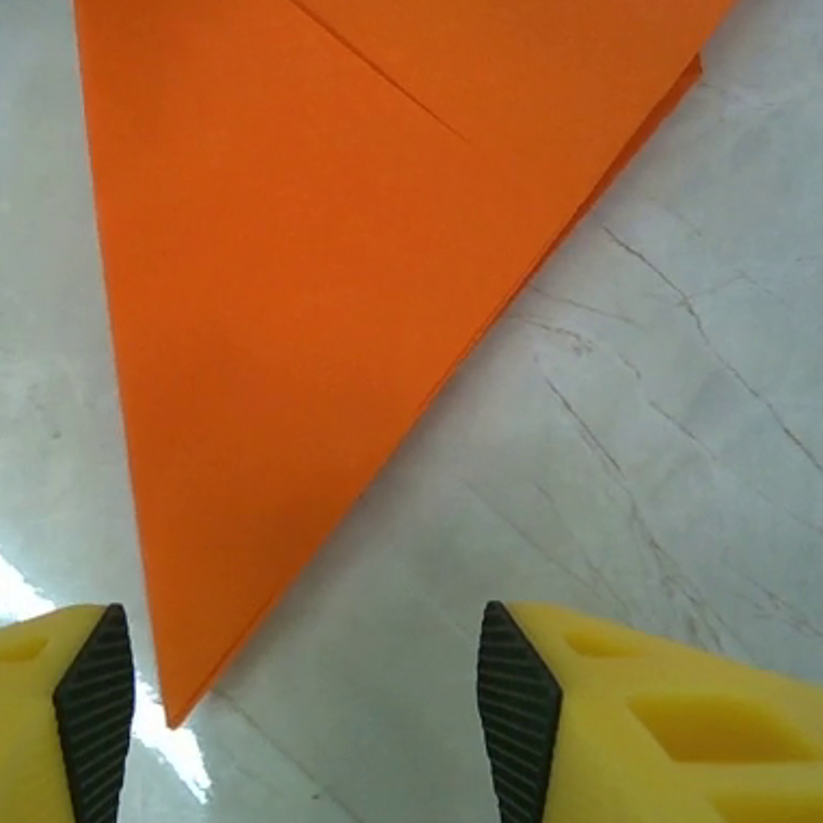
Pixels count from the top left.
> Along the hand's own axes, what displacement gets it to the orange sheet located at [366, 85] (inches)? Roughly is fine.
right 0, up 2, forward 2
